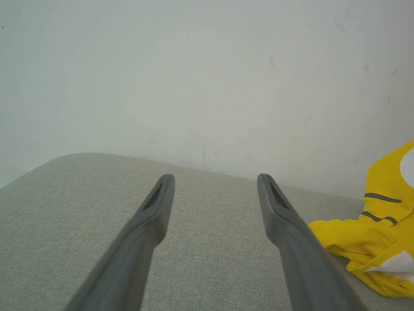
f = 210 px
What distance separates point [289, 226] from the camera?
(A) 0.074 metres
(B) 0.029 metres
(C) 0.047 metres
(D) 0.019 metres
A
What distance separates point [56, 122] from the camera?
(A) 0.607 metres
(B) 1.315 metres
A
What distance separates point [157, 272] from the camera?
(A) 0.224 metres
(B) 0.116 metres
A
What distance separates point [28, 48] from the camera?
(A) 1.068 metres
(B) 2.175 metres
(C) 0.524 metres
C
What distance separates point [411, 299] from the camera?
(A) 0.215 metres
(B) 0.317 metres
A
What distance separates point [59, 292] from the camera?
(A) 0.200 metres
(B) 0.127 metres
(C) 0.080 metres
A
